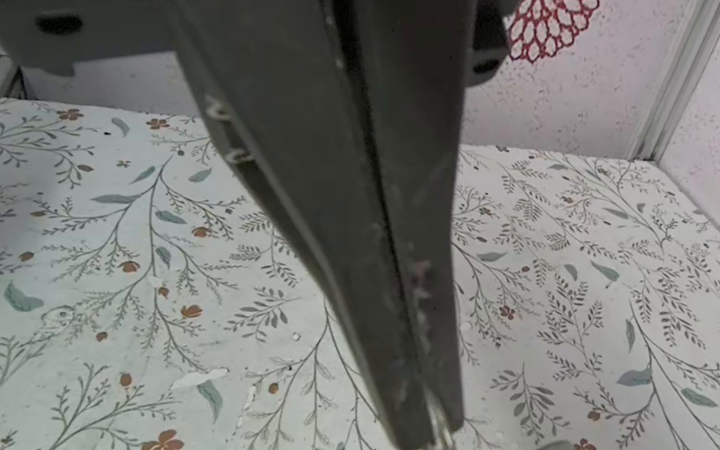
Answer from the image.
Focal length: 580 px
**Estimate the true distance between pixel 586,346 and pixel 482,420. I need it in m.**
0.122 metres

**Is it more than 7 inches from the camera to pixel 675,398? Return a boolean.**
True

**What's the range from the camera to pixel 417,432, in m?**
0.098 metres

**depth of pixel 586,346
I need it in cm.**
43.5 centimetres

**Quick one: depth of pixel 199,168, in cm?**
55.3 centimetres

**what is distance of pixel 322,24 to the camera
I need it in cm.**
9.0 centimetres

